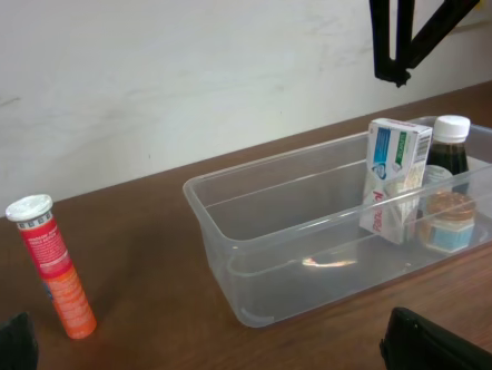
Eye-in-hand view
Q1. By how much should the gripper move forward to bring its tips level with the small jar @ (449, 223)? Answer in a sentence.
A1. In the pointing direction, the distance still to close between the jaws and the small jar @ (449, 223) is 0.221 m.

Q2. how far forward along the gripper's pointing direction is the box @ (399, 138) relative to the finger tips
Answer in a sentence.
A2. The approach-axis offset between the TCP and the box @ (399, 138) is 0.258 m.

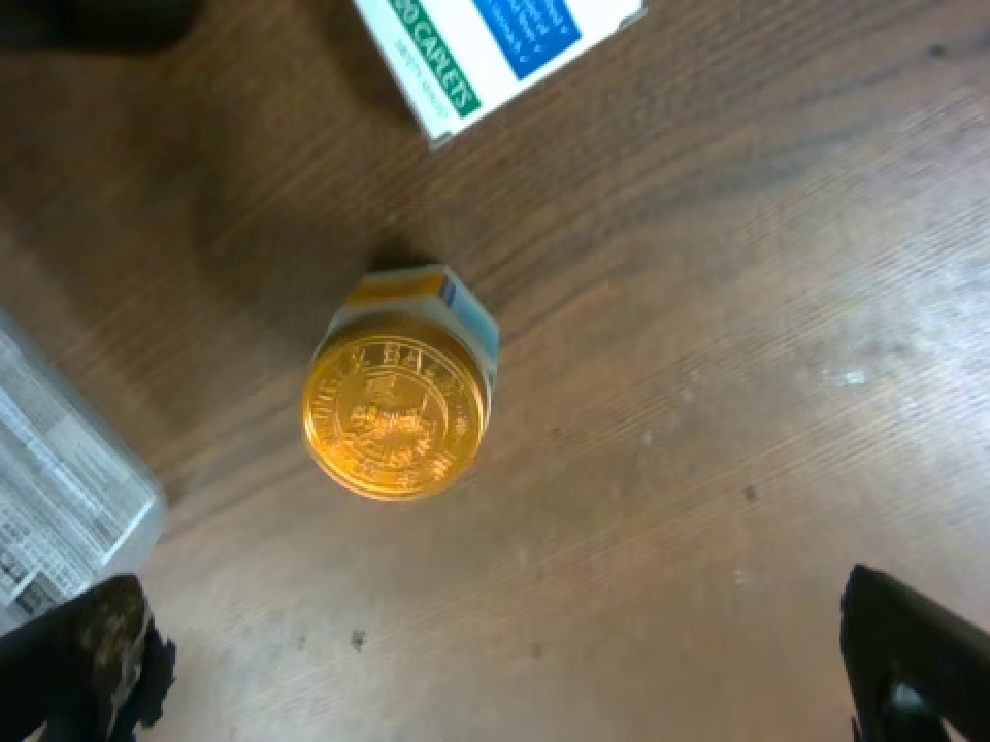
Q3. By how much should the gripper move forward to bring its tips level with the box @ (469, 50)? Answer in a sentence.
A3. In the pointing direction, the distance still to close between the jaws and the box @ (469, 50) is 0.072 m.

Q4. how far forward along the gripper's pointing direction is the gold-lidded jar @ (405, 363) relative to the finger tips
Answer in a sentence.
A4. The approach-axis offset between the TCP and the gold-lidded jar @ (405, 363) is 0.050 m.

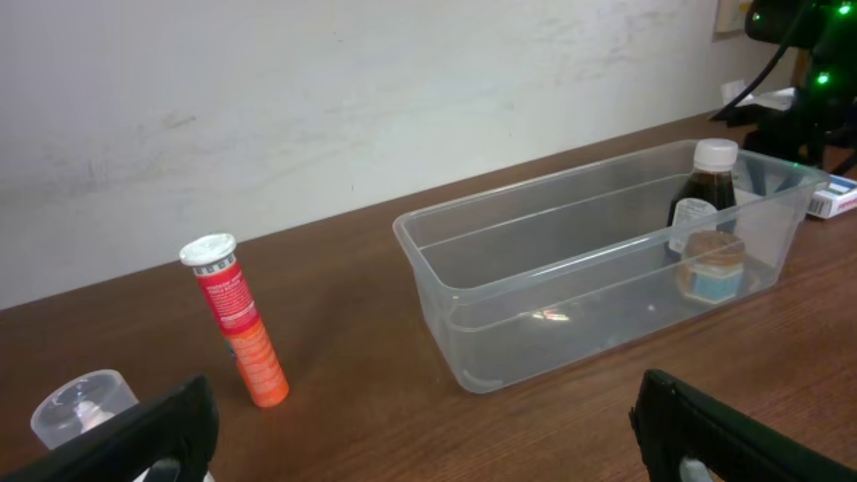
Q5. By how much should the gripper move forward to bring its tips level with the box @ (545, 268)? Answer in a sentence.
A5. In the pointing direction, the distance still to close between the jaws and the box @ (545, 268) is 0.170 m.

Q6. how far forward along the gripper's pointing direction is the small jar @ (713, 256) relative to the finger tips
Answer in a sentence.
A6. The approach-axis offset between the TCP and the small jar @ (713, 256) is 0.220 m.

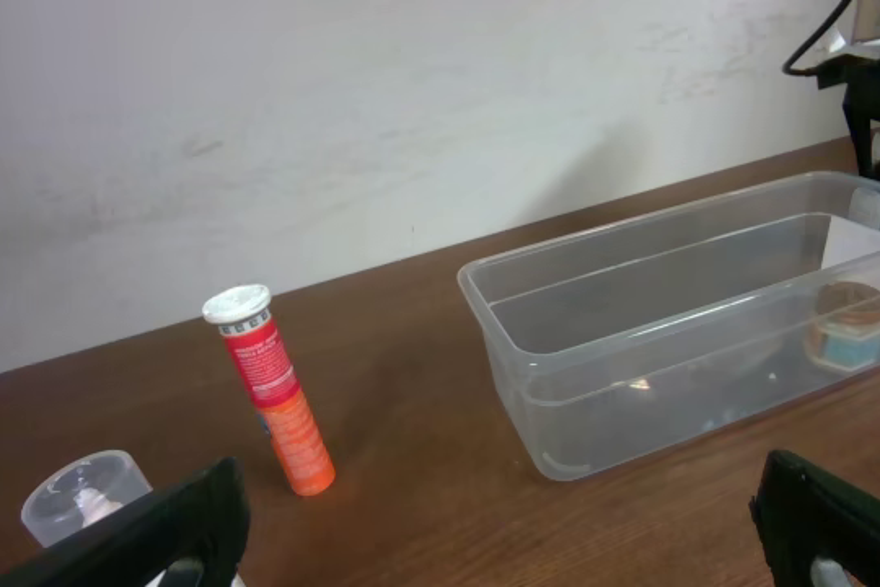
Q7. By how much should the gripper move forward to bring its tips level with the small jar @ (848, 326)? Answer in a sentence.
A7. In the pointing direction, the distance still to close between the jaws and the small jar @ (848, 326) is 0.220 m.

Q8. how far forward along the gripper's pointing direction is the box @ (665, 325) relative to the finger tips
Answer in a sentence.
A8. The approach-axis offset between the TCP and the box @ (665, 325) is 0.170 m.

